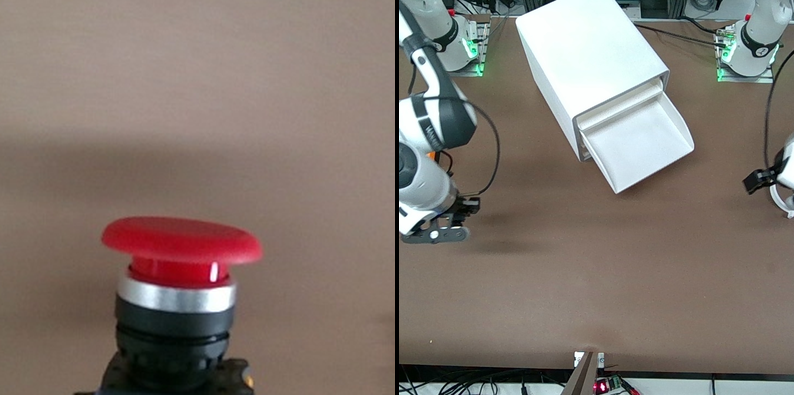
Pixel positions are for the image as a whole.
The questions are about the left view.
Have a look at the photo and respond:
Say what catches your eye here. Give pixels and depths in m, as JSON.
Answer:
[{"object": "red cap", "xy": [179, 241], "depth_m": 0.131}]

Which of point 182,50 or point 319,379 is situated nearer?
point 182,50

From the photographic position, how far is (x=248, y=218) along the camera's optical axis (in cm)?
35.4

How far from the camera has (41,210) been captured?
340 mm

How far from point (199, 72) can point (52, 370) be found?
212mm

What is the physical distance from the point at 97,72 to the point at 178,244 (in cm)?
22.3

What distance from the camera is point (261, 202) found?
353mm

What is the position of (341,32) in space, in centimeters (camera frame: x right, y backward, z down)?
(8.7, -34.0, -10.0)

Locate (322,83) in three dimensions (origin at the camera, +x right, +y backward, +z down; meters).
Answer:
(0.077, -0.344, -0.070)

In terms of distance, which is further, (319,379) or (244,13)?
(319,379)

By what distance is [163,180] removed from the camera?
13.56 inches

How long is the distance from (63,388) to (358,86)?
272 mm

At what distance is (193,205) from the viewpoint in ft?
1.144

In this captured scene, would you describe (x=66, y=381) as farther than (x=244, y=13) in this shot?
Yes

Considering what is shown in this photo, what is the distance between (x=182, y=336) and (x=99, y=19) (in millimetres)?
244

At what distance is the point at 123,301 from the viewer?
0.133 m

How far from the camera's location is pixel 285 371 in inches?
14.79

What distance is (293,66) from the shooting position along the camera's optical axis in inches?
13.42
